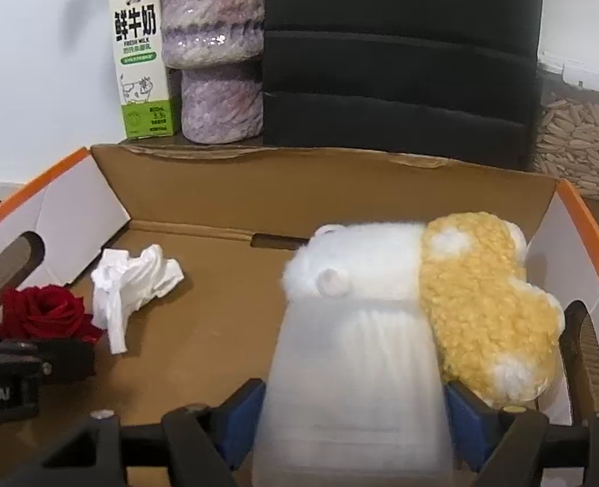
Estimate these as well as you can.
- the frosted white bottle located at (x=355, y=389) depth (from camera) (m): 0.120
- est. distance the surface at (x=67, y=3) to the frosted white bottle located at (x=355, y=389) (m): 0.784
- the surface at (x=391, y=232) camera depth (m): 0.203
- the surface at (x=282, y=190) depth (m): 0.269
